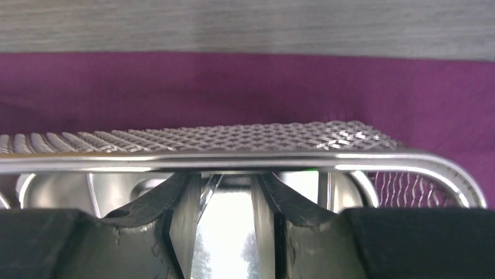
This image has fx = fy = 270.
Check whether the purple cloth near (x=41, y=93) sits less than 8 centimeters away from the jaw tips. Answer yes or no. Answer: no
